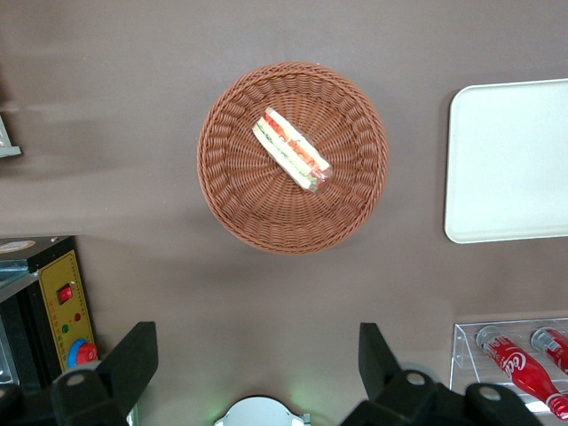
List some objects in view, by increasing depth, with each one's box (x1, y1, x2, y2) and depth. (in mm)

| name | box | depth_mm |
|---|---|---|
| red cola bottle | [476, 326, 568, 420] | 547 |
| white tray | [446, 79, 568, 243] | 582 |
| brown wicker basket | [198, 62, 389, 254] | 583 |
| clear plastic bin | [450, 318, 568, 426] | 682 |

